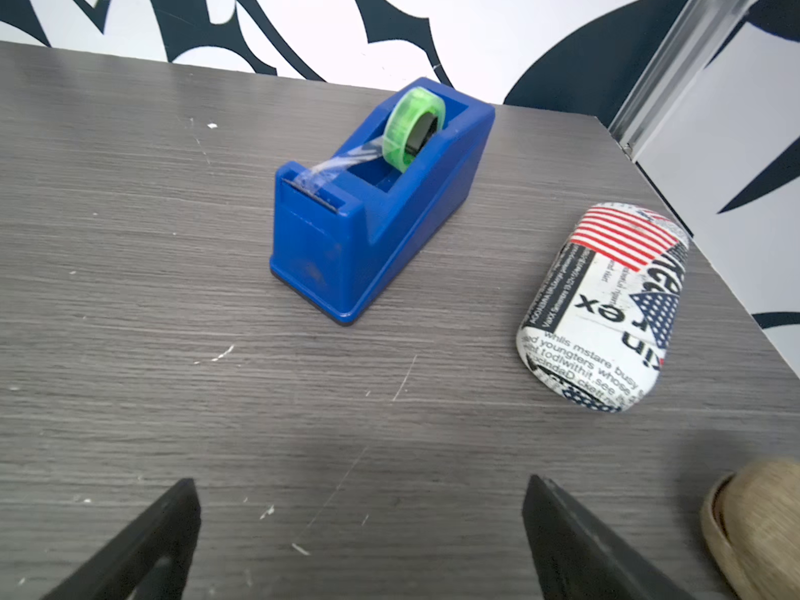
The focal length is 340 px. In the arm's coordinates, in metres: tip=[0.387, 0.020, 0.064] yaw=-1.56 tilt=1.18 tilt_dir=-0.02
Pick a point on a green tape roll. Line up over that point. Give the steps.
Green tape roll: pixel (416, 119)
Spot straight below the gripper: (364, 527)
Offset right in the picture ≈ 0.021 m
Offset up in the picture ≈ 0.169 m
Picture right, in the arm's axes = (cos(yaw), sin(yaw)) = (cos(-1.56), sin(-1.56)) = (0.011, -1.000)
Picture up, in the arm's axes = (-sin(yaw), cos(yaw)) = (1.000, 0.011)
Move = offset right × picture right + offset up × picture up = 0.021 × (0.011, -1.000) + 0.169 × (1.000, 0.011) = (0.169, -0.019) m
New position = tip + move = (0.387, 0.020) + (0.169, -0.019) = (0.556, 0.001) m
Distance to move = √(0.169² + (-0.019)²) = 0.170 m
Lined up before moving (within 0.02 m)? 0.170 ≥ 0.02, so no
